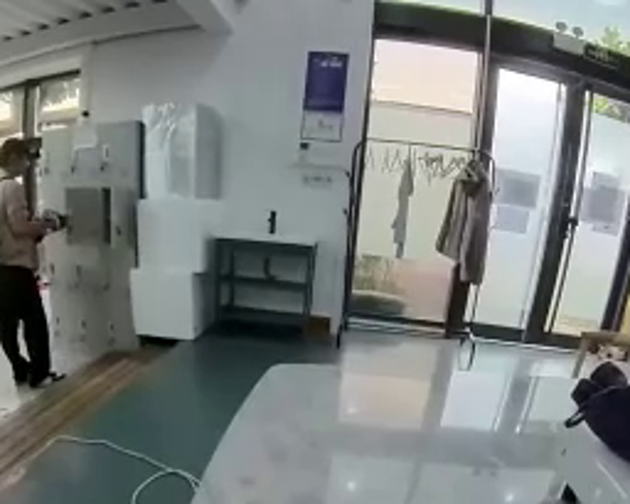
Prompt: Pixel (x=436, y=109) or pixel (x=8, y=180): which one is nearer the camera?
Response: Pixel (x=8, y=180)

Prompt: Could you work out the distance between pixel (x=79, y=215) and pixel (x=500, y=188)?
Response: About 3.25 m

Prompt: Pixel (x=500, y=188): less than 1 m from camera? Answer yes or no.
Response: No

Prompt: Give me the range from the camera to pixel (x=79, y=215).
Response: About 2.54 m

Prompt: Quick check: how far is pixel (x=141, y=156) from pixel (x=535, y=173)?
Response: About 3.01 m

Prompt: Pixel (x=572, y=97) — depth?
Response: About 2.73 m

Prompt: Give the depth of pixel (x=141, y=156) relative to the camera.
Response: About 2.52 m

Prompt: Could you estimate how far pixel (x=535, y=173) is from the camera?
Response: About 2.85 m

